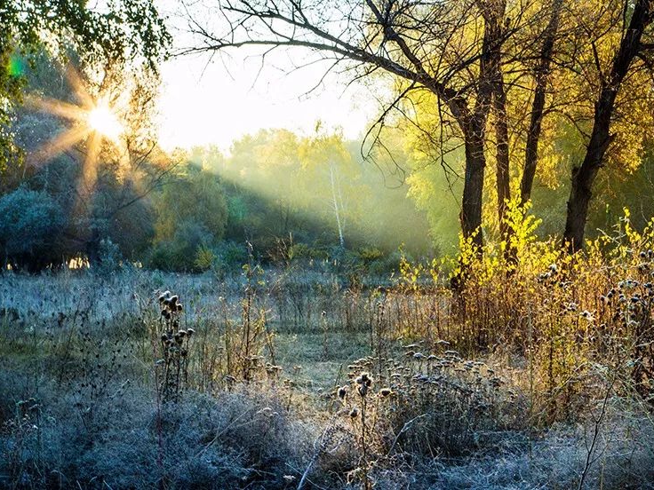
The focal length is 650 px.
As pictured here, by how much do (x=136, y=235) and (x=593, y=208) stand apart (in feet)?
52.7

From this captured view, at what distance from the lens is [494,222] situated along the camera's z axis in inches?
504

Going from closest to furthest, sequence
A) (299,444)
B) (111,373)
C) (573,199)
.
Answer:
(299,444), (111,373), (573,199)

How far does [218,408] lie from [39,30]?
15.7ft

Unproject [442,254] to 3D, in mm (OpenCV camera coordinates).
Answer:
(5047, 406, 28281)

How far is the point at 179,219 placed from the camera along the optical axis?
87.4 ft

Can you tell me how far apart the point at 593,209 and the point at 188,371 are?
18070mm

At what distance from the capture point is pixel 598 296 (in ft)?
19.1

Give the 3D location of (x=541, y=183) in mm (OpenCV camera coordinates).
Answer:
(5241, -1508, 15788)

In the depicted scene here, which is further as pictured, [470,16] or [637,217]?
[637,217]

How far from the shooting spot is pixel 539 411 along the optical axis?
14.0ft

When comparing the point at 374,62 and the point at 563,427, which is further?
the point at 374,62

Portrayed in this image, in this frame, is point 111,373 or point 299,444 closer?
point 299,444

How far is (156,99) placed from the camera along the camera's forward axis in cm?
2096

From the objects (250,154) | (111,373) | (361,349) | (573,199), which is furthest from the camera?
(250,154)

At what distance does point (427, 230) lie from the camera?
1308 inches

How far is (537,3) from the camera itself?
31.3 feet

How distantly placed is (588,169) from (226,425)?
7.12 m

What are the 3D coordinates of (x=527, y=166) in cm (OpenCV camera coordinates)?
(344, -135, 1110)

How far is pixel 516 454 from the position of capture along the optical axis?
11.6 ft

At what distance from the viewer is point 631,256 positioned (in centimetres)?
620

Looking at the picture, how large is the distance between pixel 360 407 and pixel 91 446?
1.65 m

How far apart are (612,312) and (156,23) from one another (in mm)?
5235
